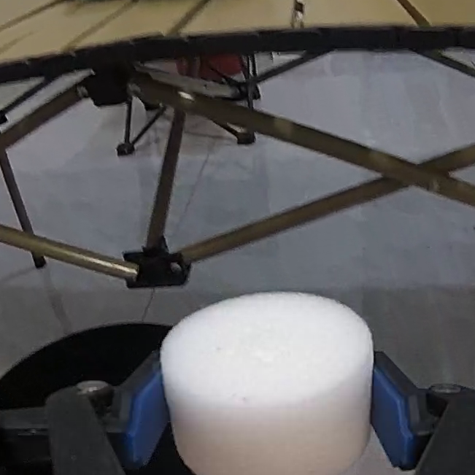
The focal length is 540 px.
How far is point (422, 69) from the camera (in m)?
1.697
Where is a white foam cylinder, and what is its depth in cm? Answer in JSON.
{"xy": [268, 395], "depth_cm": 10.3}
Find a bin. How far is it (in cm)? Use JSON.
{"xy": [82, 362], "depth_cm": 40.2}
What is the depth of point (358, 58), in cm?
181.6
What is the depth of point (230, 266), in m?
0.902
